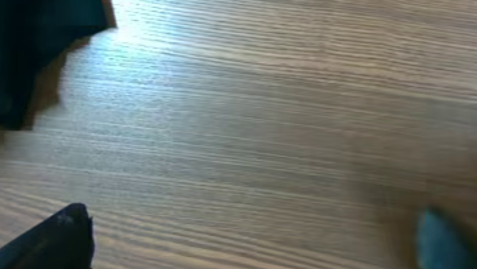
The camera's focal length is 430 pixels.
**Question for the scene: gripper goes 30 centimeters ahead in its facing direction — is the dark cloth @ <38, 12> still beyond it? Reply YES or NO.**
NO.

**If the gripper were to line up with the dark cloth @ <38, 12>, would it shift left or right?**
Left.

